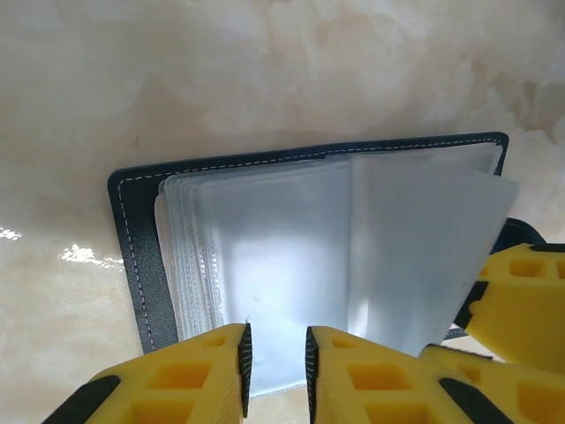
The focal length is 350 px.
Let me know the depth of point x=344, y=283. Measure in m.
It's 0.150 metres away.
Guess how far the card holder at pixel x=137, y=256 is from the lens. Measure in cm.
Looks like 11.7 centimetres.
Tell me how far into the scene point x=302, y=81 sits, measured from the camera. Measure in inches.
Maybe 4.8 inches.
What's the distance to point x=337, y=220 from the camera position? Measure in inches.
It's 5.5 inches away.
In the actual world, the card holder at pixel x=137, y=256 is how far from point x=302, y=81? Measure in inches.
Roughly 3.3 inches in a straight line.
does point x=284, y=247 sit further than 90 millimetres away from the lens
yep
